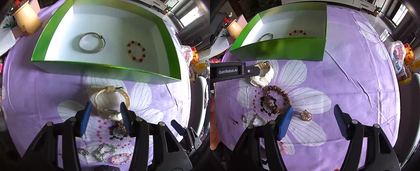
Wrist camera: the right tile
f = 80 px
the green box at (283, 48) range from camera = 14.0 centimeters.
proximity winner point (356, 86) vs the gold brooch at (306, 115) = The gold brooch at (306, 115).
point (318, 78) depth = 17.2 centimeters.
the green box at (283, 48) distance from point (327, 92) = 12.5 centimeters.
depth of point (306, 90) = 16.7 centimeters.
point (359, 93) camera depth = 16.4 centimeters.
